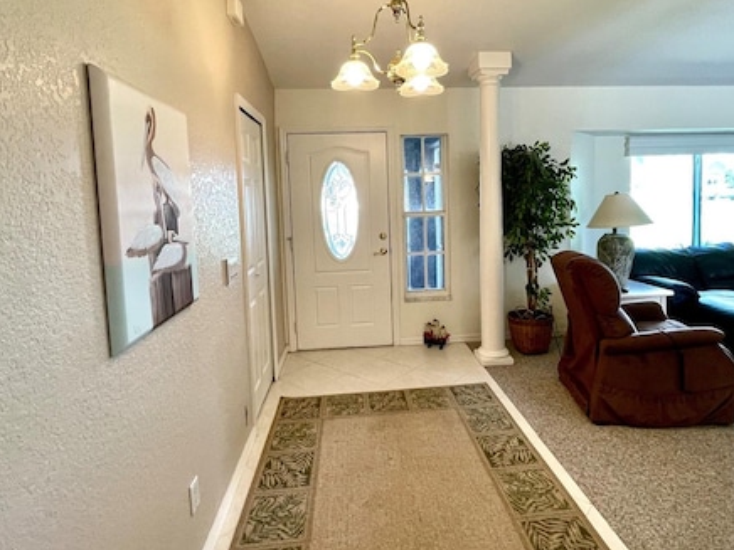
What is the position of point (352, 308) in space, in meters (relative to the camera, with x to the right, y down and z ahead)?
(-0.12, 0.28, 4.05)

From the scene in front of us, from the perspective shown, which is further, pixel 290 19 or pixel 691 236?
pixel 691 236

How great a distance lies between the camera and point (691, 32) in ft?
9.45

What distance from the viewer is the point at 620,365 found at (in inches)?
96.4

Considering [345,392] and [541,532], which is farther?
[345,392]

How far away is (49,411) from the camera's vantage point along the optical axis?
0.93 metres

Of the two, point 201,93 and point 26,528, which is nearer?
point 26,528

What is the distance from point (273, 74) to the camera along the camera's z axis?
3.37 meters

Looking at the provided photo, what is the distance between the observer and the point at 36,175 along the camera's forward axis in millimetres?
873

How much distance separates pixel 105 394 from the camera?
1140mm

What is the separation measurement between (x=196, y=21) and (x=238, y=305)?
1.40 metres

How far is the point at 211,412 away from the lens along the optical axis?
193cm

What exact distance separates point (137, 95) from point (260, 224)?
1875mm

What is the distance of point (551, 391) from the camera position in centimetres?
303

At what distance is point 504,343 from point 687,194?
2.95 m

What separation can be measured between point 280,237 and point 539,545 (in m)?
2.88

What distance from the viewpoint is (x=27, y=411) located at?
0.87 m

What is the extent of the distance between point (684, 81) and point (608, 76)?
0.82m

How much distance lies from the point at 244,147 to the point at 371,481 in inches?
79.5

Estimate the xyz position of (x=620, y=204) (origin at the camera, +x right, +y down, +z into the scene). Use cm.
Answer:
(211, -61, 338)

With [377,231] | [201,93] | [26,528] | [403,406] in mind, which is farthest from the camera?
[377,231]

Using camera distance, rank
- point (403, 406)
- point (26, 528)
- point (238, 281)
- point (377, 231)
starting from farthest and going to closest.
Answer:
point (377, 231)
point (403, 406)
point (238, 281)
point (26, 528)

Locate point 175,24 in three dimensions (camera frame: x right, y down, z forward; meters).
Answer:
(-0.72, -0.96, 1.54)
